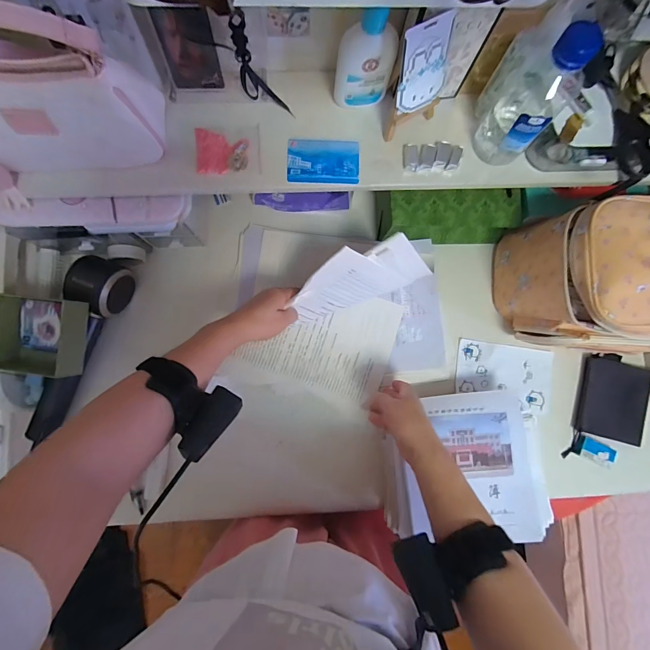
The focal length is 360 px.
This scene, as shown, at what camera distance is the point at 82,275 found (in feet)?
1.53

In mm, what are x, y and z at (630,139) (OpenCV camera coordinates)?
(318, -194, 371)

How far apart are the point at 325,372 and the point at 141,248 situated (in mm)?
330

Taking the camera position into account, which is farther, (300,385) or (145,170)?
(300,385)

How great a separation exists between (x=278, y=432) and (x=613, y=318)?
0.45 m

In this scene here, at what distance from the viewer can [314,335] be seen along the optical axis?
53.7 centimetres

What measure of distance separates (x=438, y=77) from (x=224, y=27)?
22.3 centimetres

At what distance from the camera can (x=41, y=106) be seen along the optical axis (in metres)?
0.33

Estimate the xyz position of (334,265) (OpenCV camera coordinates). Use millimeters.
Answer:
(11, -69, 415)

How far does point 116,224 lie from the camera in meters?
0.43

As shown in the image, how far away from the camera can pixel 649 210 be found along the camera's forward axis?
399 mm

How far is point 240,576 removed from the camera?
1.244 ft

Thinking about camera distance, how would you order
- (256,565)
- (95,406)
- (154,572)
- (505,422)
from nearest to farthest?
(95,406) → (256,565) → (505,422) → (154,572)

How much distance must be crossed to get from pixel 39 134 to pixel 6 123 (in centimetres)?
2.5

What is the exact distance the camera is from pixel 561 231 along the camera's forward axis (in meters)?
0.43

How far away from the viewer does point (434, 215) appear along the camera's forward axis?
1.648 ft

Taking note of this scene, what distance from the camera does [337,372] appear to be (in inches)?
20.91

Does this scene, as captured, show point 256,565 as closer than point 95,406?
No

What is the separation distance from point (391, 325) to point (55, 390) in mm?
488

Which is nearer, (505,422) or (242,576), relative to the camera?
(242,576)

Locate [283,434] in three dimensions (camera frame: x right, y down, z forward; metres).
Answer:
(-0.061, 0.163, 0.529)

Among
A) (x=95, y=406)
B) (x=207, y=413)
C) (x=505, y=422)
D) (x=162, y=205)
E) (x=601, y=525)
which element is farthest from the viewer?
(x=601, y=525)

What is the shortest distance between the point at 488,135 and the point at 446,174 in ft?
0.19
